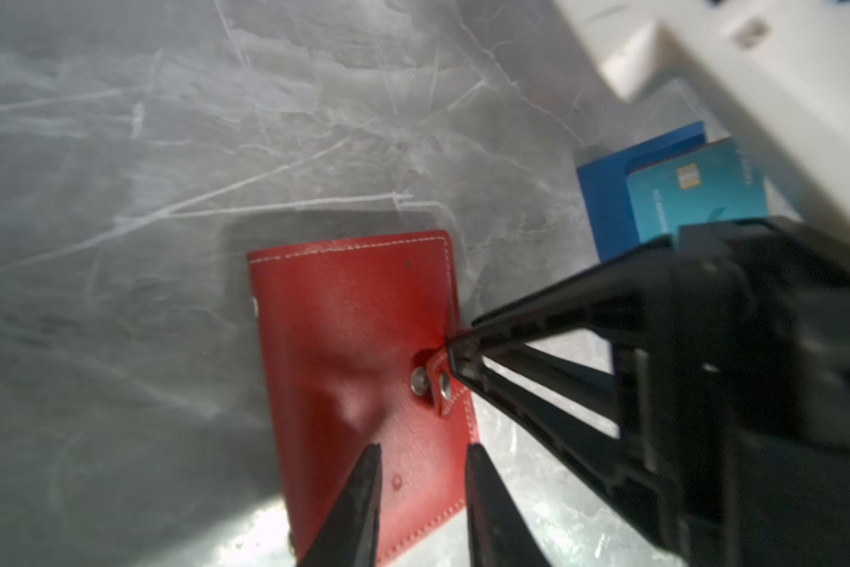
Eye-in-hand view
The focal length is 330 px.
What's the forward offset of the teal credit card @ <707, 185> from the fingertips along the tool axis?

4.2 in

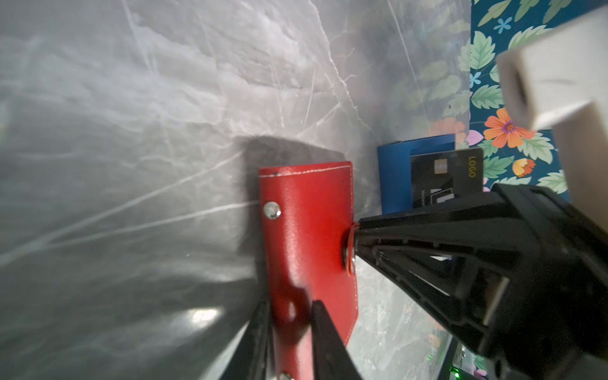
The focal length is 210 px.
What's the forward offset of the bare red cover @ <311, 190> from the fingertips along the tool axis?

1.1 in

